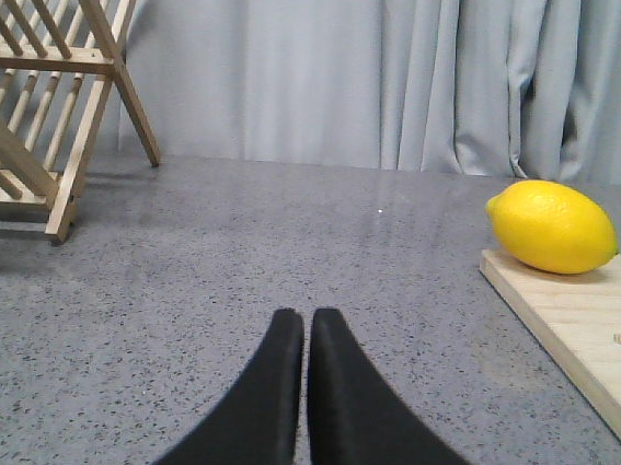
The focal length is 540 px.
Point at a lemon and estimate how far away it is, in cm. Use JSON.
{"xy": [550, 225], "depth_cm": 37.6}
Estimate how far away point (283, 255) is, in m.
0.45
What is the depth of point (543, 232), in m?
0.38
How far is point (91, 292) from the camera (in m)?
0.37
